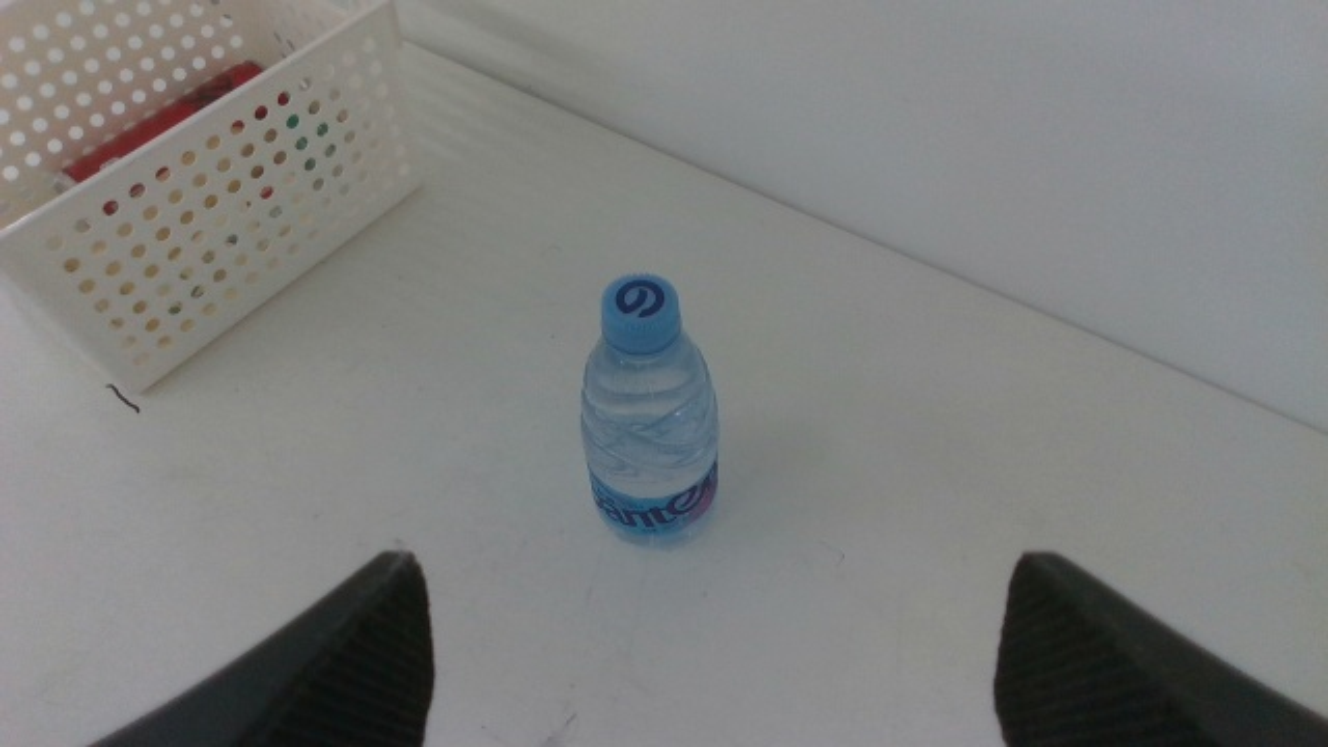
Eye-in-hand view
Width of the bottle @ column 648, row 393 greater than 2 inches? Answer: Yes.
